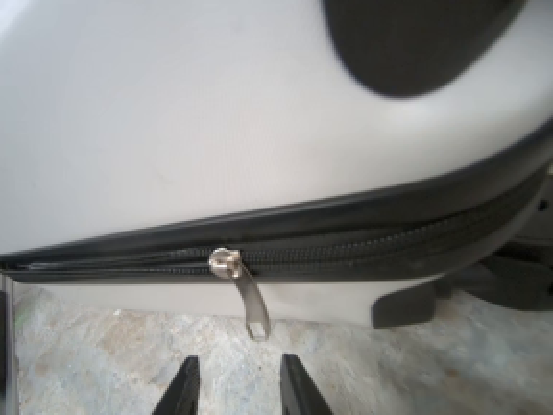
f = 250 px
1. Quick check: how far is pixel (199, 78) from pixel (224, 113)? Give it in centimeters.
~0.9 cm
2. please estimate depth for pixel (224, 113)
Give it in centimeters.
~6.3 cm
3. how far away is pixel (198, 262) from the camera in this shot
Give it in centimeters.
~9.4 cm
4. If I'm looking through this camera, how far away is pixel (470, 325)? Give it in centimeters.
~15.4 cm
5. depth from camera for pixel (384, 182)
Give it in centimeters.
~6.8 cm
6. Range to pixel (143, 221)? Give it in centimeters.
~9.8 cm
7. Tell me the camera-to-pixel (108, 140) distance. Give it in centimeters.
~7.4 cm
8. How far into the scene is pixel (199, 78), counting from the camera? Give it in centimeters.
~5.8 cm
